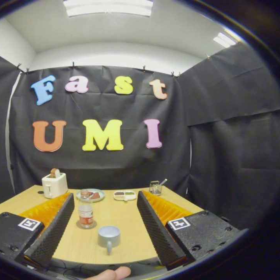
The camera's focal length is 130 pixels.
Q: Which is nearest the camera out of the point at [184, 76] and the bench at [121, 217]?
A: the bench at [121, 217]
Q: From this vantage point, how far off is the coaster at [94, 225]?
A: 40.1 centimetres
Q: Seen from the camera, which is farther off, the point at [63, 101] or the point at [197, 131]?
A: the point at [197, 131]
Q: How far does the point at [92, 194] lie from the point of view of this shot?
A: 71.6 centimetres
Q: depth from camera for the point at [127, 68]
A: 122.8 centimetres
Q: Looking at this photo, is the point at [77, 183] farther from the camera than the point at [204, 176]? Write 1 for yes and 0 for no.
A: 0
